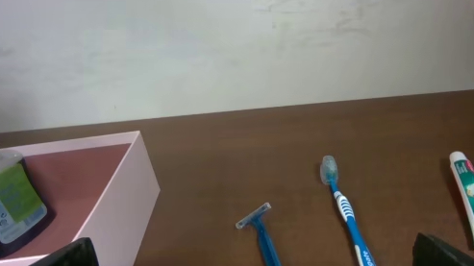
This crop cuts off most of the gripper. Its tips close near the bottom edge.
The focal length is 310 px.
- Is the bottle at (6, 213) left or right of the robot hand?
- left
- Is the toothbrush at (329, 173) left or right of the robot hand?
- right
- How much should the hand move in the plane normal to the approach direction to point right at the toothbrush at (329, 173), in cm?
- right: 10.1 cm; down: 12.6 cm
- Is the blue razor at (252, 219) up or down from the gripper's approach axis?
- down
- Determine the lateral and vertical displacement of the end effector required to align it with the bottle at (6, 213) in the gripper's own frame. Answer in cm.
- left: 26.7 cm; down: 14.5 cm
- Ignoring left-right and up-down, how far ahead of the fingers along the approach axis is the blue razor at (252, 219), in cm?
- 20.7 cm
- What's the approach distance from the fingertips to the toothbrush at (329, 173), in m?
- 0.262 m
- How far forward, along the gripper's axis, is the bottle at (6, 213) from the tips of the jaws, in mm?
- 203 mm
